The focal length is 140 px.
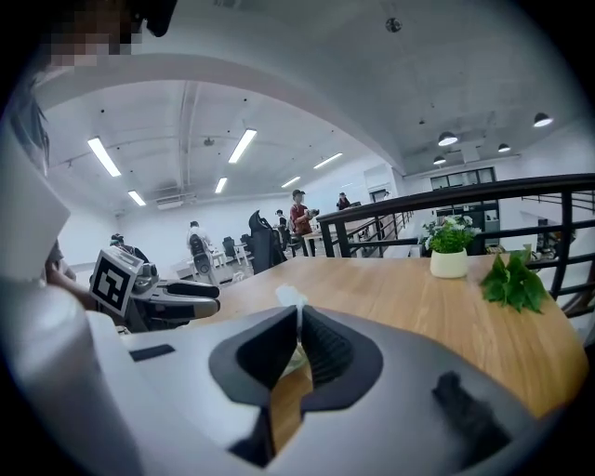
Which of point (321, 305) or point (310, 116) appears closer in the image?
point (321, 305)

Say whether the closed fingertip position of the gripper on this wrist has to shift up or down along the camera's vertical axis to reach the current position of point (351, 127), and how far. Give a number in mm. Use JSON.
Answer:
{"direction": "up", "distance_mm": 1674}

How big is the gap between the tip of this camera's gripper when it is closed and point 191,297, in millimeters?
161

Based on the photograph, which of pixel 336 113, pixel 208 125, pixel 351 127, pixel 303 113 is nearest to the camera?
pixel 336 113

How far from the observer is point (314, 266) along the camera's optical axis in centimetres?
77.6

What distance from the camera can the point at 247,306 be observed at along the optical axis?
19.42 inches

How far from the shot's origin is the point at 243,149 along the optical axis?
2.70 metres

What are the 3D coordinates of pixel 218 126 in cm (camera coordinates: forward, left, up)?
(265.7, 199.4, 275.4)

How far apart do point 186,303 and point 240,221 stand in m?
6.33

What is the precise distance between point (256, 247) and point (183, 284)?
118.5cm

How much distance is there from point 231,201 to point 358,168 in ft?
17.70

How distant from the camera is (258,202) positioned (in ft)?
20.87

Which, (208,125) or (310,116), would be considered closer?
(208,125)

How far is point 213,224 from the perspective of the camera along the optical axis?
17.528ft

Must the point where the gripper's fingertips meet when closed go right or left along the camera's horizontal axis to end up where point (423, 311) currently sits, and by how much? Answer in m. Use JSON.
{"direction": "right", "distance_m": 0.292}

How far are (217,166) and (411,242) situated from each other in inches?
223.87

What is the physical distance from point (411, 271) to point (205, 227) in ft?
21.04

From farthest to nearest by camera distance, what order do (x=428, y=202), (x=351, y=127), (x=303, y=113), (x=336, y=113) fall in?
(x=303, y=113) > (x=351, y=127) > (x=336, y=113) > (x=428, y=202)

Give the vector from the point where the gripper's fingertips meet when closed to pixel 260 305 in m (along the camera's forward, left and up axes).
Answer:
(0.377, 0.137, -0.196)

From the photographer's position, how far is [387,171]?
423.6cm

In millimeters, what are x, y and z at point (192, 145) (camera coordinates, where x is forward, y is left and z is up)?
(2904, 2938, 2556)

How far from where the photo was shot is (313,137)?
160.41 inches

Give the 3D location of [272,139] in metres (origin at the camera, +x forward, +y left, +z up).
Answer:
(3.816, 0.832, 3.056)

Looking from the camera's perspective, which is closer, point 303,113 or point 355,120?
point 355,120

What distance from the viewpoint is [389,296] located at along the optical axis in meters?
0.34

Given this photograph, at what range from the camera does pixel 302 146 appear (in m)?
4.49

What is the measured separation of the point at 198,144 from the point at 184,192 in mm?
2686
